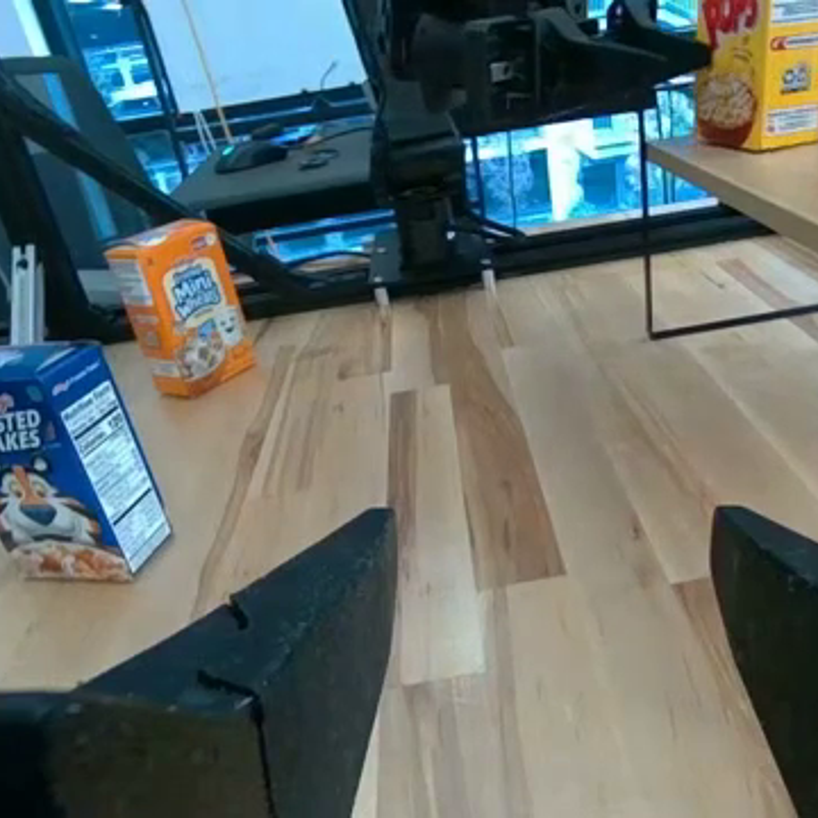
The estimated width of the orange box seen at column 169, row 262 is 83 millimeters.
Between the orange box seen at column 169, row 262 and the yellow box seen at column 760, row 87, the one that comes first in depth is the yellow box.
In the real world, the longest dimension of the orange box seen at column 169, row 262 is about 129 millimeters.
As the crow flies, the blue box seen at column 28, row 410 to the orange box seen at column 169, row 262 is 239 millimeters.
